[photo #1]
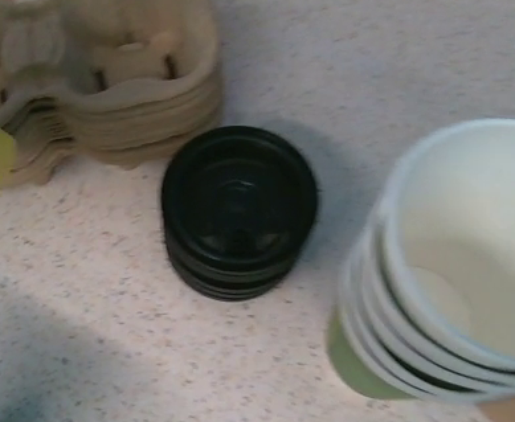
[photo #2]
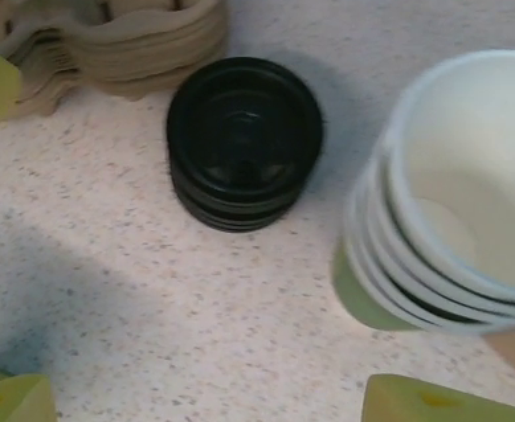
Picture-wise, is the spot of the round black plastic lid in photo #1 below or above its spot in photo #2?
Below.

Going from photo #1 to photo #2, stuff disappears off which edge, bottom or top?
Top.

